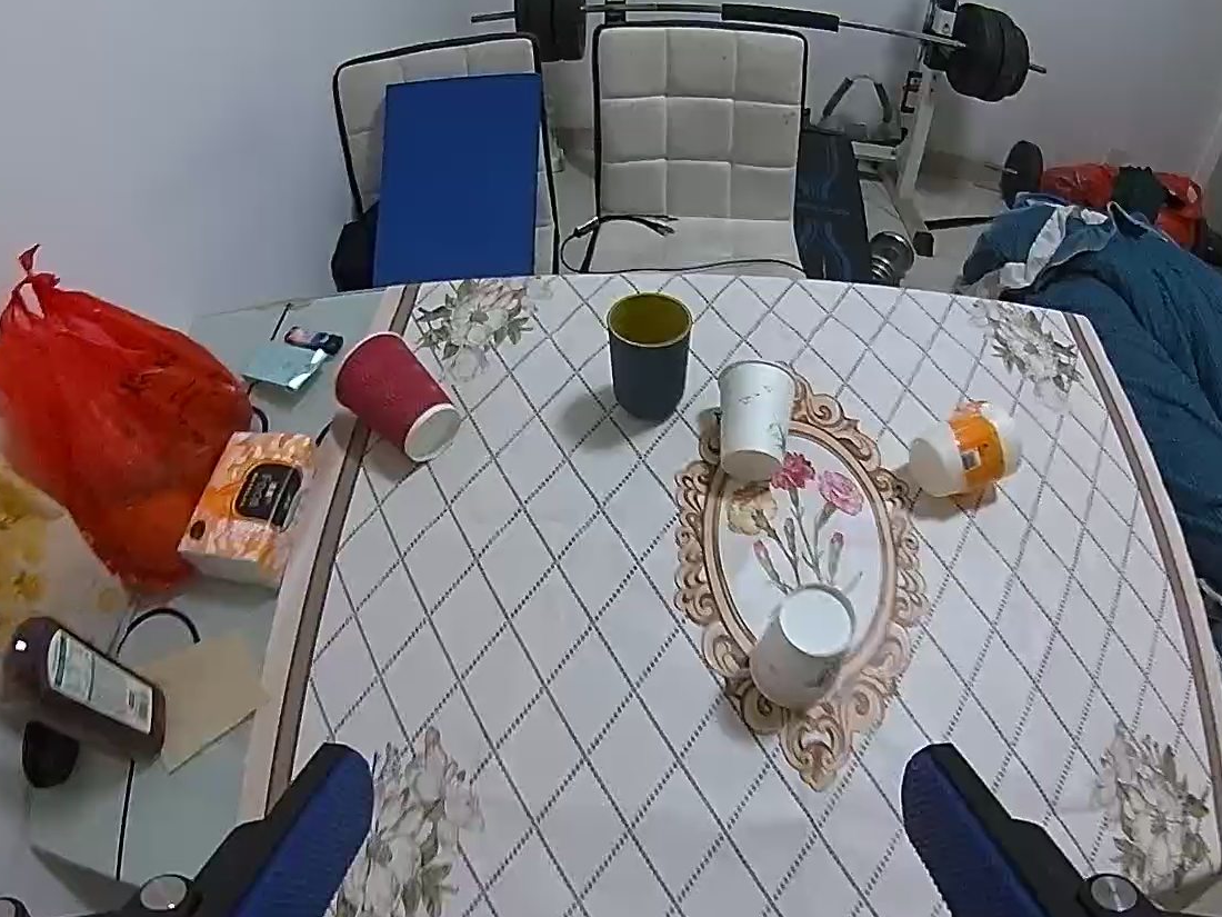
How long do you think the white paper cup at (754, 387) is? No need to be exact.
11 cm
What is the depth value of the crinkled red plastic bag at (119, 411)? No need to be exact.
48 cm
What gripper opening do I need for the white paper cup at (754, 387)? No need to be exact.
6 cm
How long is it, the dark green cup at (650, 327)? No need to be exact.
12 cm
Measure the width of the dark green cup at (650, 327) from the image. No need to be exact.
7 cm
I'd like the distance from the camera to the white paper cup at (754, 387). No need to be exact.
57 cm
